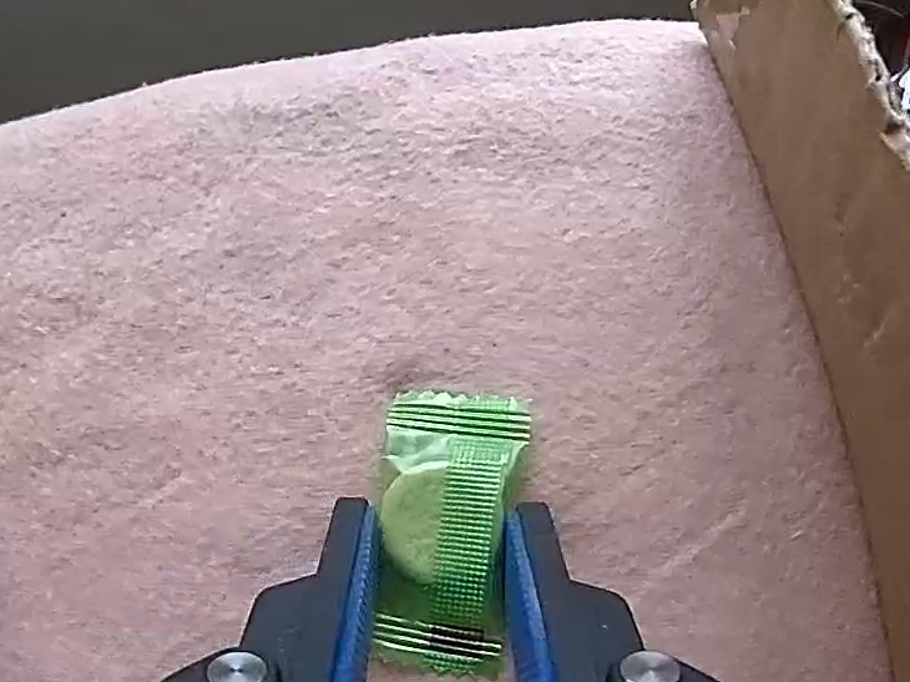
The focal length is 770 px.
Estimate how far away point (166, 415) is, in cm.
13.8
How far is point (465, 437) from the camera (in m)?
0.130
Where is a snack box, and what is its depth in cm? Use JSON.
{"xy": [852, 242], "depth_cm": 10.5}
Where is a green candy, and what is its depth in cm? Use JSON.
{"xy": [446, 529], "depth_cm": 12.2}
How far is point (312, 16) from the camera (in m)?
0.709
